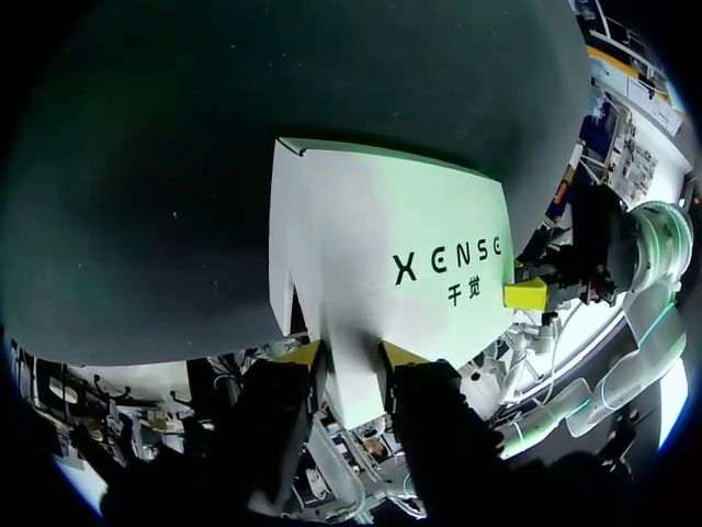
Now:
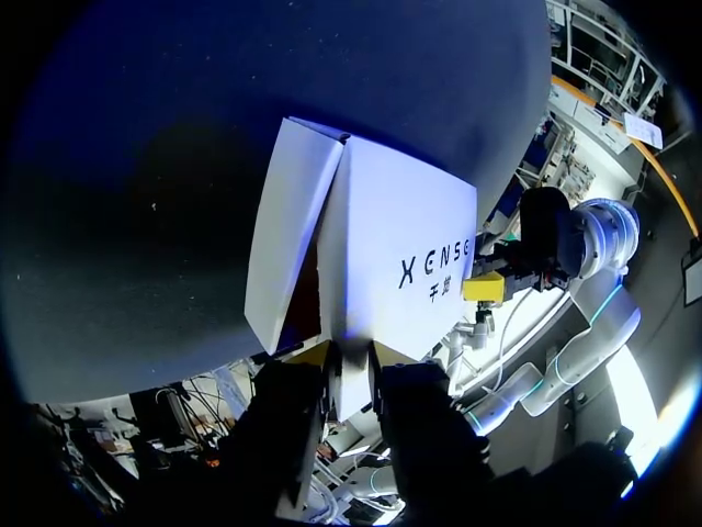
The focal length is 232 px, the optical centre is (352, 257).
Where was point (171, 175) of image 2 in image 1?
[183, 194]
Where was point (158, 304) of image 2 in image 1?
[188, 287]
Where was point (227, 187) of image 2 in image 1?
[226, 197]
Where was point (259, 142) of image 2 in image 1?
[242, 160]
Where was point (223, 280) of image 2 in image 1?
[239, 270]
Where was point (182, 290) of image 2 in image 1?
[206, 276]
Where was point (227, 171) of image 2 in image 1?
[223, 186]
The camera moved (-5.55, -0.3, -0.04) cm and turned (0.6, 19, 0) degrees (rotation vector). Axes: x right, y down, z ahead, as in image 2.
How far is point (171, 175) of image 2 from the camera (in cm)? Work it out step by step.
Match in image 1: (183, 194)
Lens distortion: too large to triangulate
Depth ≈ 6.9 cm
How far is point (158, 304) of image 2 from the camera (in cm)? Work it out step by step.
Match in image 1: (188, 287)
Lens distortion: too large to triangulate
Depth ≈ 9.8 cm
